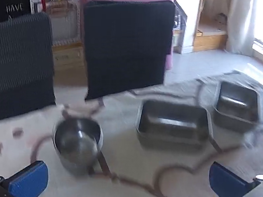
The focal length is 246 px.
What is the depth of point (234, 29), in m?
2.541
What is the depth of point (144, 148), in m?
0.446
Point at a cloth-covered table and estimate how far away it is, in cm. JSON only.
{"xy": [129, 194], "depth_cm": 36.8}
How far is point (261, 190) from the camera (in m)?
0.080
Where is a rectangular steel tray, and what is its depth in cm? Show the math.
Location: (172, 124)
Endpoints: (137, 122), (209, 128)
Apparent span = √((209 − 137)² + (128 − 122)²) = 72 px
Actual span ≈ 14.0 cm
Distance = focal length × actual span / apparent span = 246 × 14.0 / 72 = 47.8 cm
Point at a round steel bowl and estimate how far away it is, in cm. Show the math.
Location: (77, 140)
Endpoints: (53, 144), (101, 148)
Apparent span = √((101 − 53)² + (148 − 144)²) = 48 px
Actual span ≈ 8.1 cm
Distance = focal length × actual span / apparent span = 246 × 8.1 / 48 = 41.5 cm
